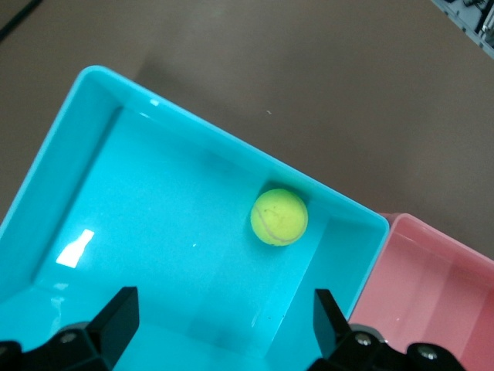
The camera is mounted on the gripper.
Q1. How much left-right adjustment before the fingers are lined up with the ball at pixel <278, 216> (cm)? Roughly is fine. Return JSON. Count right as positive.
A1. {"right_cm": 4}

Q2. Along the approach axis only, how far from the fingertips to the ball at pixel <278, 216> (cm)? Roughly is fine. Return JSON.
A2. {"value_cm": 16}

